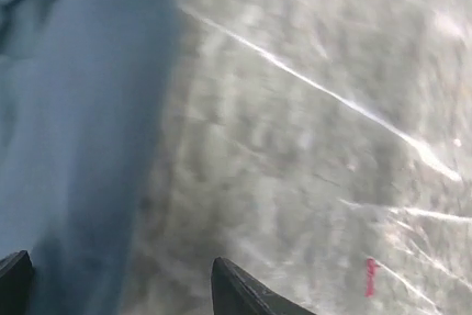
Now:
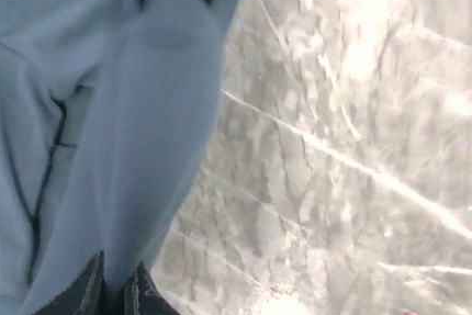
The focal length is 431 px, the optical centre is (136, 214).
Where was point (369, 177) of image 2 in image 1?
[334, 101]
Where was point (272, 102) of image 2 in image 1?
[230, 16]
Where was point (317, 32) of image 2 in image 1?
out of view
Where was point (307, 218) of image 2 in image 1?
[260, 144]
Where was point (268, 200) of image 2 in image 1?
[217, 120]
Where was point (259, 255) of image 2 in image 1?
[203, 180]
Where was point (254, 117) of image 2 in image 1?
[209, 33]
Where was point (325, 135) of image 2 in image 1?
[287, 54]
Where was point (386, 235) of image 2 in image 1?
[351, 168]
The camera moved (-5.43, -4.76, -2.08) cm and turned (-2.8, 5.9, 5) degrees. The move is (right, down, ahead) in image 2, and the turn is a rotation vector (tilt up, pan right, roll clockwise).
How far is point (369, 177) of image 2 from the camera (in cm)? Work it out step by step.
Match in image 1: (334, 101)
Lens distortion: small
Corrected for the turn = (334, 101) rotated by (2.8, -5.9, -5) degrees = (274, 69)
Shift in y = 69 - 177 = -108 px
Pixels from centre = 69 - 214 = -145 px
Depth = (focal length · move down - pixels from centre · move ahead) / shift = (431 · (-4.76) - (-145) · (-2.08)) / (-108) = (-2051.56 - 301.6) / (-108) = -2353.16 / (-108) = 21.8 cm
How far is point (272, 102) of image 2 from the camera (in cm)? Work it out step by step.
Match in image 1: (230, 16)
Lens distortion: small
Corrected for the turn = (230, 16) rotated by (2.8, -5.9, -5) degrees = (168, -13)
Shift in y = -13 - 102 = -115 px
Pixels from centre = -13 - 214 = -227 px
Depth = (focal length · move down - pixels from centre · move ahead) / shift = (431 · (-4.76) - (-227) · (-2.08)) / (-115) = (-2051.56 - 472.16) / (-115) = -2523.72 / (-115) = 21.9 cm
